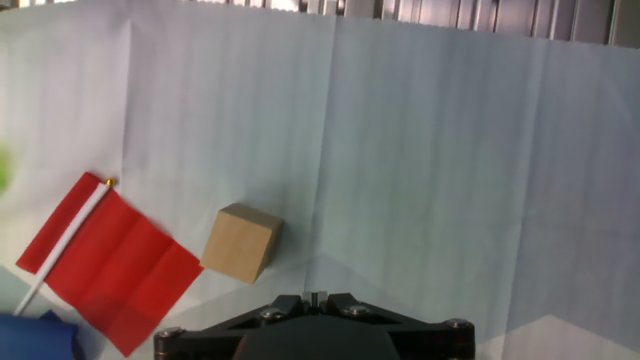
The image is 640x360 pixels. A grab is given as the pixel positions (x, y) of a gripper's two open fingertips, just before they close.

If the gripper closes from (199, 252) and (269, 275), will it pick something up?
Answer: Yes

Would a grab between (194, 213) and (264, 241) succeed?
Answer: No

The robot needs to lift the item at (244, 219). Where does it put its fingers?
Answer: [[207, 227], [278, 254]]

